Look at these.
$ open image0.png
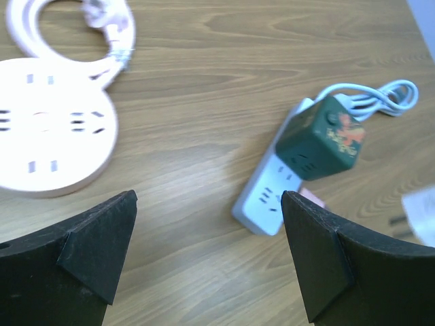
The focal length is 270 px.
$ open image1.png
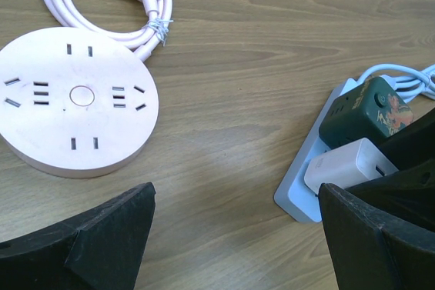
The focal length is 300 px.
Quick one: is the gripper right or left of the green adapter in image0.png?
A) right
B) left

B) left

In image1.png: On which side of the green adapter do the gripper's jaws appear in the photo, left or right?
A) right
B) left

B) left

